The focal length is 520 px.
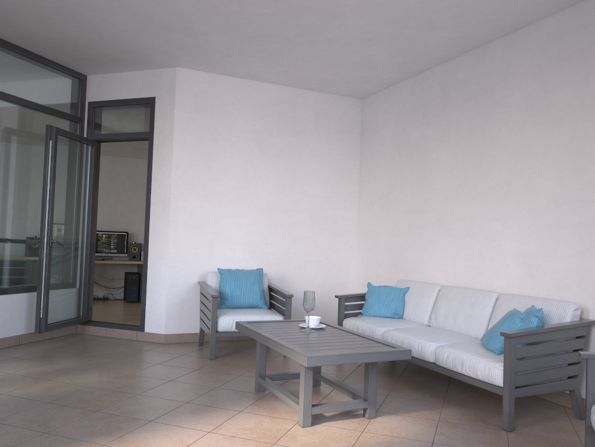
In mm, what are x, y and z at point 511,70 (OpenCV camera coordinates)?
(1771, -1265, 4275)

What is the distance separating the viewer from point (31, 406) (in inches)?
129

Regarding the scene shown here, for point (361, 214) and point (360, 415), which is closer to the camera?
point (360, 415)

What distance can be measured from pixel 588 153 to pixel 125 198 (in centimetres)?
819

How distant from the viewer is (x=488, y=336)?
3547 mm

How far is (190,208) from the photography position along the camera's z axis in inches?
216

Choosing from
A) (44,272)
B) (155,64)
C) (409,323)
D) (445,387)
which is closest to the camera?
(445,387)

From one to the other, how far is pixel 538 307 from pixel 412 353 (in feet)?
3.20

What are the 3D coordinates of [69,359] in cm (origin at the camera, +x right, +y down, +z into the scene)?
(-200, 119, 451)

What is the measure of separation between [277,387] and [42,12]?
11.6 ft

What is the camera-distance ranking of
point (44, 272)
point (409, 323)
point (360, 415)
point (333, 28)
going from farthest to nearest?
point (44, 272) → point (409, 323) → point (333, 28) → point (360, 415)

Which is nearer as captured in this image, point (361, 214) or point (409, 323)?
point (409, 323)

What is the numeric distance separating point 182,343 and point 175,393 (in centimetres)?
176

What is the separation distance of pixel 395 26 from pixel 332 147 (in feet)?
6.99

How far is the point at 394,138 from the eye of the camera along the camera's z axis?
18.8ft

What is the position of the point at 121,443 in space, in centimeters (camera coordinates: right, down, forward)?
(-93, 117, 273)

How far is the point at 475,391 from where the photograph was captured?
13.0 feet

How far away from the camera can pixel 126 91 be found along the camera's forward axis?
566 cm

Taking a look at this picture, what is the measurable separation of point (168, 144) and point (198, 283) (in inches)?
58.9

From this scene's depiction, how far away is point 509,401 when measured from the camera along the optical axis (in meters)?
3.12

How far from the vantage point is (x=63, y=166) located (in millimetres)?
5253

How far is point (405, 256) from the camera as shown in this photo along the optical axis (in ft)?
17.9

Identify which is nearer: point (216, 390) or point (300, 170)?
point (216, 390)
